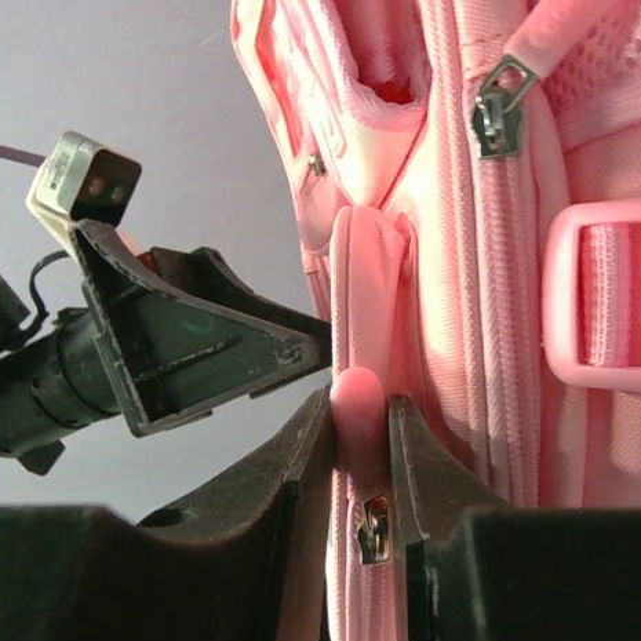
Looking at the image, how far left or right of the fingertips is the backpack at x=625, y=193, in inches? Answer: right by 2.0 inches
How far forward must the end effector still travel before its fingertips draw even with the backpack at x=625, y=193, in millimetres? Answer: around 12 millimetres
